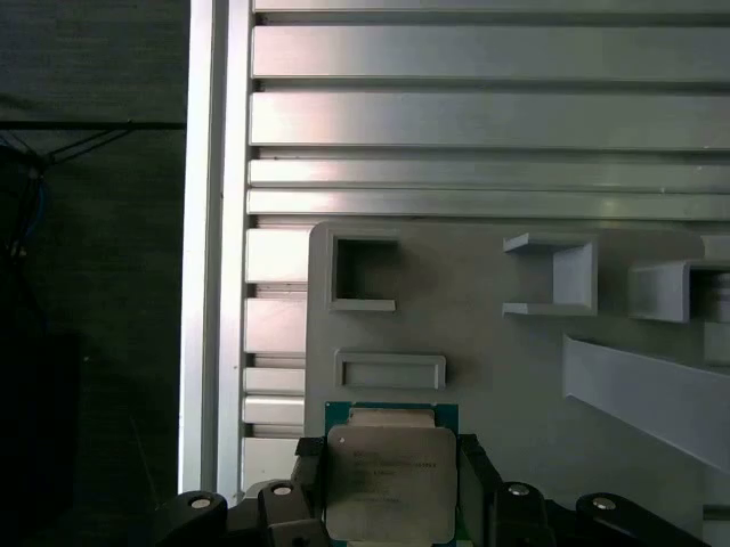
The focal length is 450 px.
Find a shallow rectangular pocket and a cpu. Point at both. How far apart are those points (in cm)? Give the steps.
Shallow rectangular pocket: at (390, 372), depth ≈ 24.1 cm
Cpu: at (390, 484), depth ≈ 14.8 cm
Offset in the image plane ≈ 1.9 cm
Depth offset = 24.1 - 14.8 = 9.3 cm
Total distance = sqrt(offset in the image plane^2 + depth offset^2) = sqrt(1.9^2 + 9.3^2) = 9.5 cm
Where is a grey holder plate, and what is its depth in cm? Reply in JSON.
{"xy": [492, 365], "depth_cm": 24.7}
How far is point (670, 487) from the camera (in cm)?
24.3
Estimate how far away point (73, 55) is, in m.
1.164
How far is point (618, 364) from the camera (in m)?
0.196
